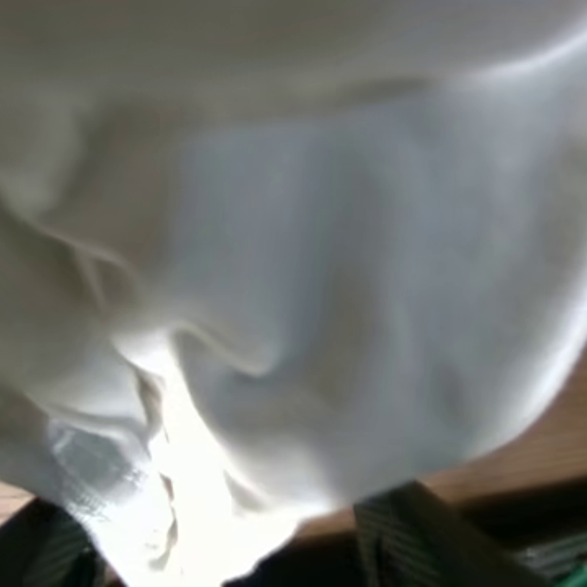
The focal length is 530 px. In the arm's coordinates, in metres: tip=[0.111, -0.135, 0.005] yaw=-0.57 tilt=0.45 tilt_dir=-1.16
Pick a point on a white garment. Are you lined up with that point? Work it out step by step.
White garment: at (52, 225)
Spot straight below the gripper: (198, 406)
Gap right in the picture ≈ -0.019 m
Gap up in the picture ≈ 0.051 m
Picture right, in the arm's axes = (cos(yaw), sin(yaw)) = (cos(-0.57), sin(-0.57)) = (0.842, -0.540)
Picture up, in the arm's axes = (-sin(yaw), cos(yaw)) = (0.540, 0.842)
Move = gap right * picture right + gap up * picture up = -0.019 * (0.842, -0.540) + 0.051 * (0.540, 0.842) = (0.012, 0.053) m
Goal = tip + move = (0.111, -0.135) + (0.012, 0.053) = (0.123, -0.082) m
Length of the move = sqrt(0.012^2 + 0.053^2) = 0.054 m
Lined up (within 0.02 m)? 0.054 >= 0.02, so no
